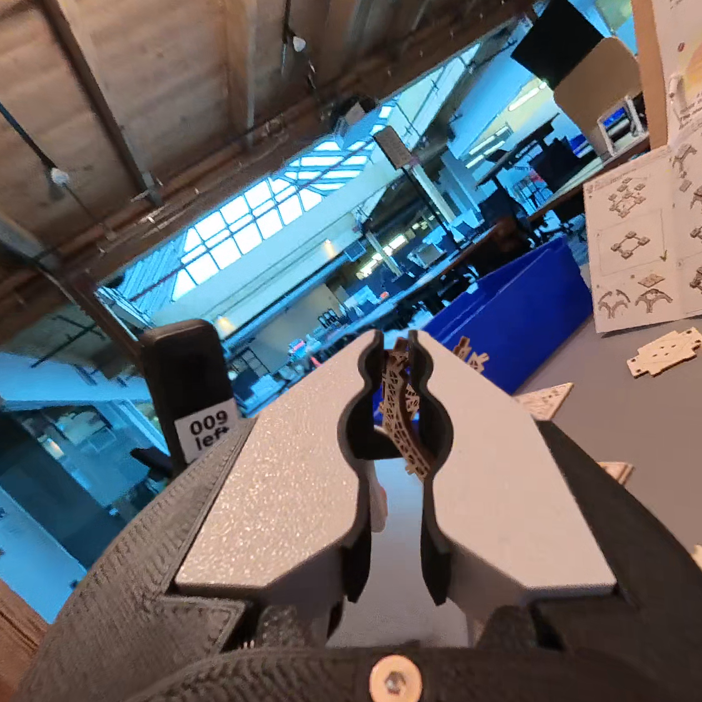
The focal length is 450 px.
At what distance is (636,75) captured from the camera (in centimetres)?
159.5

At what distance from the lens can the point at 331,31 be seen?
4911 millimetres

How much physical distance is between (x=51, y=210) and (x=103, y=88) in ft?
5.47

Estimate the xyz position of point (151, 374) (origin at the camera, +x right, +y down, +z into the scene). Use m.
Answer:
(-0.109, 0.015, 0.264)

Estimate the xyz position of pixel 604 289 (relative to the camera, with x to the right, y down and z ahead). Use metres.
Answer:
(0.270, -0.062, 0.448)

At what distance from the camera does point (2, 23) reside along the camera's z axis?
2953mm

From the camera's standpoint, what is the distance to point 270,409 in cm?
9.9

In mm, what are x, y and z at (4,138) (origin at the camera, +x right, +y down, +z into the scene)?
(-2462, -1506, 3626)

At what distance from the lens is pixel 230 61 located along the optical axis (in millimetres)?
4366

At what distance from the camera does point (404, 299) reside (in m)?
4.17

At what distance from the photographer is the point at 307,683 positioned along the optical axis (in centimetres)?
4.8

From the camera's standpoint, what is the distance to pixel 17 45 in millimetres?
3111

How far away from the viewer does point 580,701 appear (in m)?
0.04

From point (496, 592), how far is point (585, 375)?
0.41 m
